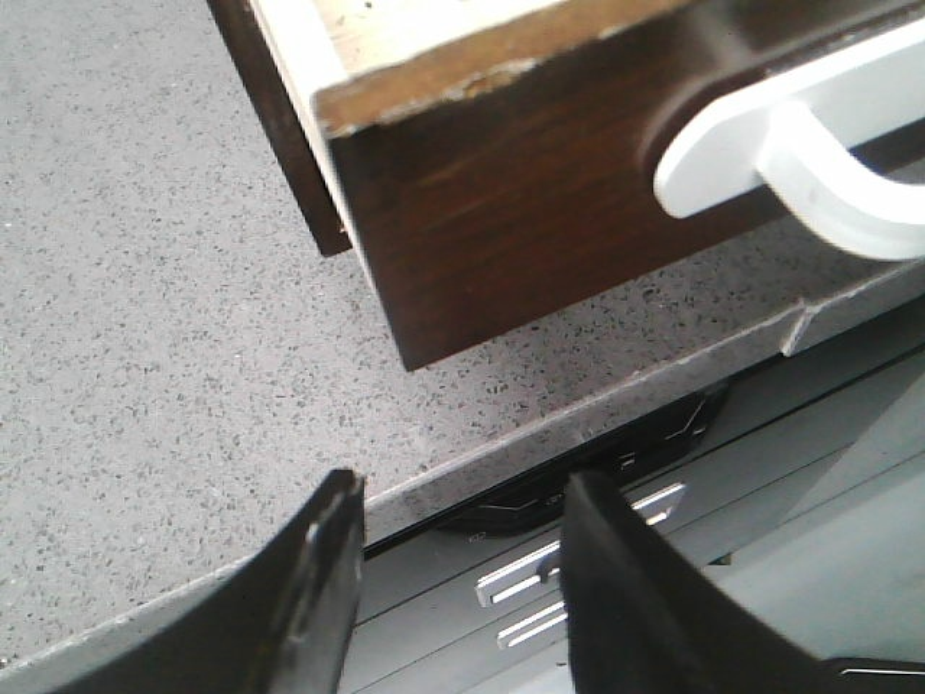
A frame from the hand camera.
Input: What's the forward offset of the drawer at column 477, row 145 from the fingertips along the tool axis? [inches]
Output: 0.4 inches
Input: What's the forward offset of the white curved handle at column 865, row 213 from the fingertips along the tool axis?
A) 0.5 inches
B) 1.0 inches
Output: A
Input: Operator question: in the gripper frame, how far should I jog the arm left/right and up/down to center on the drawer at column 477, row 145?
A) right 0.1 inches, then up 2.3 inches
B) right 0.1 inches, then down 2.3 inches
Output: A
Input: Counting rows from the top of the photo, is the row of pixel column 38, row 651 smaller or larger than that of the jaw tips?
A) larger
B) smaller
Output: A
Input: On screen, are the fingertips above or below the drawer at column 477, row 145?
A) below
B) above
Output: A
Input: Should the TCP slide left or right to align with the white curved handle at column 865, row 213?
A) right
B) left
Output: A
